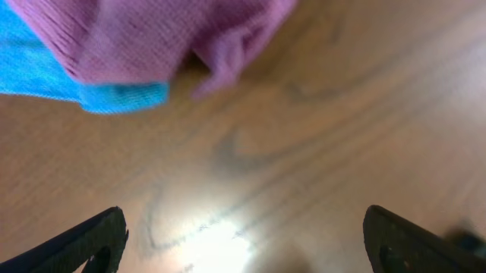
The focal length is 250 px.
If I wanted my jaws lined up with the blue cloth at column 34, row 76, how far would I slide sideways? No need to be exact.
15 cm to the left, more or less.
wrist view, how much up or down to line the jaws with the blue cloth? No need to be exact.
Move 4 cm up.
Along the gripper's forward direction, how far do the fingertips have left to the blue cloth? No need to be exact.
About 10 cm.
